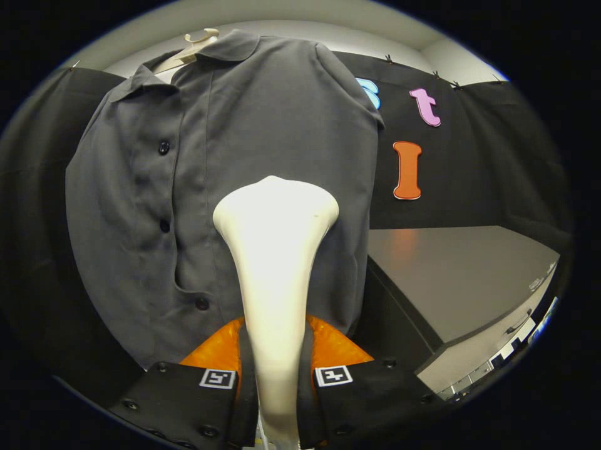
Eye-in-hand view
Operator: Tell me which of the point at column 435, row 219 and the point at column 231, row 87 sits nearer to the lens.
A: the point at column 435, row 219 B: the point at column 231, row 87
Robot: B
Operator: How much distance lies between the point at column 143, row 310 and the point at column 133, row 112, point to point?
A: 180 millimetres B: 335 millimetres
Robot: B
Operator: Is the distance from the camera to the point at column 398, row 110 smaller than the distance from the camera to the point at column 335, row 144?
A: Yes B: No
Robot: B
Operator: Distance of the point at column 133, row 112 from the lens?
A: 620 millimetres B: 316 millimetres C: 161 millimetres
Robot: C
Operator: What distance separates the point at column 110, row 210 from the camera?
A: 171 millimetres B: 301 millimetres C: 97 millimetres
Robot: A
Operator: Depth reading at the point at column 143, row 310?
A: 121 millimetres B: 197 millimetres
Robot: B
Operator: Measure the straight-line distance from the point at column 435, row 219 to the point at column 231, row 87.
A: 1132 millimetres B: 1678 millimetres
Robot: A
